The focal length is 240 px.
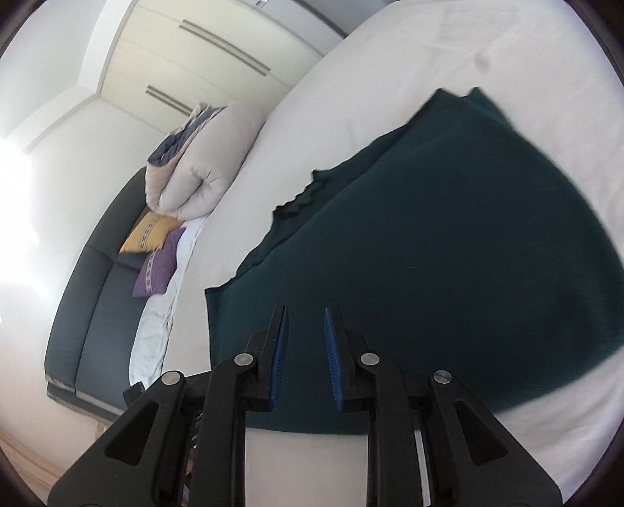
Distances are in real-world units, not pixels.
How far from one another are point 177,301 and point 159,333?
0.630 feet

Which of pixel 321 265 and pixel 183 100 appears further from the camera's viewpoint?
pixel 183 100

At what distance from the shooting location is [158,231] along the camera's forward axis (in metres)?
1.33

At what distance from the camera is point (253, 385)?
0.226 ft

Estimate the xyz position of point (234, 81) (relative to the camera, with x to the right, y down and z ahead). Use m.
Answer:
(-0.676, -1.661, 1.875)

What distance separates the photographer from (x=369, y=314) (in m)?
0.17

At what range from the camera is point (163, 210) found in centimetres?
138.3

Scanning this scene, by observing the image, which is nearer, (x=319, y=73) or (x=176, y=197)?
(x=319, y=73)

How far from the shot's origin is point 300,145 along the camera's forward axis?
1.902ft

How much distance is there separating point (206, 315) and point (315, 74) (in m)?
1.07

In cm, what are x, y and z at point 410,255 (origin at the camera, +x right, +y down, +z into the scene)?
(7.9, 0.4, 16.6)

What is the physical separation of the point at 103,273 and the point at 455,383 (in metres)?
1.91

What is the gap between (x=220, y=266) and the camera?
0.67m

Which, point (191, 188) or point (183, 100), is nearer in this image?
point (191, 188)

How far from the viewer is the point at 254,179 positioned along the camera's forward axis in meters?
0.78

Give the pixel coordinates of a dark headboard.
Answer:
[93, 273]

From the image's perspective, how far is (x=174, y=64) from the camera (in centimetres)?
166.1

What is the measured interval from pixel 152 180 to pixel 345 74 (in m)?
1.14
